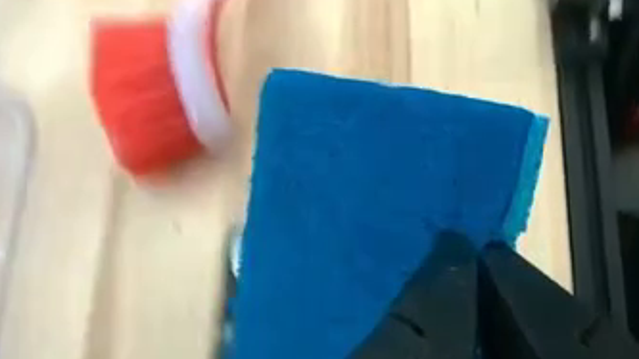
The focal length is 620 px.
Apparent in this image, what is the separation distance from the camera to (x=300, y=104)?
12.9 cm

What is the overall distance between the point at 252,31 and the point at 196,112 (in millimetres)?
60

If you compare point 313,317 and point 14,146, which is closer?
point 313,317

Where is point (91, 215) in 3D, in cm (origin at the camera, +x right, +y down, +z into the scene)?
(-9.2, 1.5, 27.6)

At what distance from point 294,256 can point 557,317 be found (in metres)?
0.066

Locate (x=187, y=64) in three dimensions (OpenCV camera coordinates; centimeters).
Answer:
(-5.2, -4.7, 26.0)

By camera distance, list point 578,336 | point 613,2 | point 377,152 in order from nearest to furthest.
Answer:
point 578,336
point 377,152
point 613,2

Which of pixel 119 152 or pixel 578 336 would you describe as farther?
pixel 119 152

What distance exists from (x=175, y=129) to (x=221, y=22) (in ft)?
0.223

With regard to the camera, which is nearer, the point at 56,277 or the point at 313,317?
the point at 313,317

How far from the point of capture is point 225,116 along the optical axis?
261 millimetres

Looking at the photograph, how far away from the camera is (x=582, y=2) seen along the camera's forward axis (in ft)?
0.802

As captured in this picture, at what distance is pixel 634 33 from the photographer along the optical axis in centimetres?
24.0

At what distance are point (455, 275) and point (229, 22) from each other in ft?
0.771

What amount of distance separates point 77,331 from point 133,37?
4.67 inches

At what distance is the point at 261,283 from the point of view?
0.134 meters

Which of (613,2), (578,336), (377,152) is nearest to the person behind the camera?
(578,336)

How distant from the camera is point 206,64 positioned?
0.262 metres

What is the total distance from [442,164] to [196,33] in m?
0.184

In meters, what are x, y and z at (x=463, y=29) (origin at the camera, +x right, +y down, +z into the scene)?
(0.067, -0.070, 0.282)

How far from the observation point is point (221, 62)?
0.954 feet

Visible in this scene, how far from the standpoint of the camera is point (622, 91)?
25.8cm

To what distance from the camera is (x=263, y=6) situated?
297 mm
